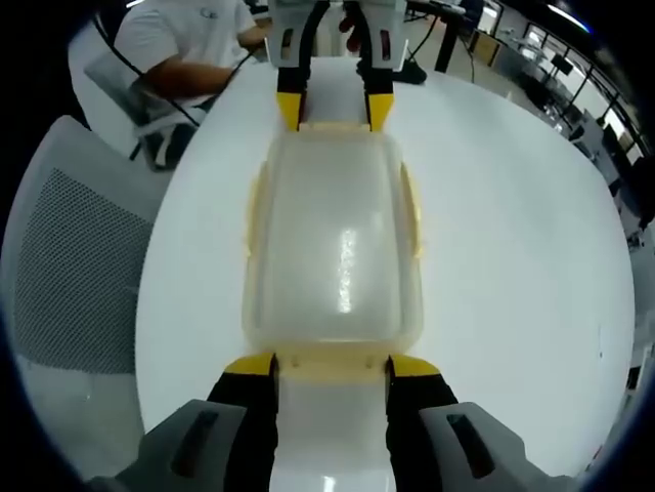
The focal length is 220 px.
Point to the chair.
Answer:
(73, 277)

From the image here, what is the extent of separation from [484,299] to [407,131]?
6.69 inches

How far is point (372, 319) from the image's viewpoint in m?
0.13

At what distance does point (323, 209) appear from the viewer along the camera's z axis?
14.7 cm

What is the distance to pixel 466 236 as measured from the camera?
0.15 metres

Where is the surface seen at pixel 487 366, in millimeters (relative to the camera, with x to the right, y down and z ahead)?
(117, 85, 113)

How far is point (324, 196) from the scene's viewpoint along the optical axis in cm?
15.4

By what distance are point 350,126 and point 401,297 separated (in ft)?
0.49

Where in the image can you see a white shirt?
[184, 46]

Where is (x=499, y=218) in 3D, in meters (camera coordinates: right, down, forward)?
(0.156, -0.031, 0.153)

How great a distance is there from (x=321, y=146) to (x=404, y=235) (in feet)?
0.34

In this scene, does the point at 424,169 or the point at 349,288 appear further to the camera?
the point at 424,169

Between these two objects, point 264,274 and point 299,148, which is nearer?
point 264,274

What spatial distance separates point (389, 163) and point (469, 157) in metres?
0.10

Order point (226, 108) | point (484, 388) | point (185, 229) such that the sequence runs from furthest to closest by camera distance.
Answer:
point (226, 108)
point (185, 229)
point (484, 388)

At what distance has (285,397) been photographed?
0.11m

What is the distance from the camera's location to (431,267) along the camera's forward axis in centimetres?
13.9

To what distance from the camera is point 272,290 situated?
5.22 inches

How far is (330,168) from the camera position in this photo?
164 millimetres
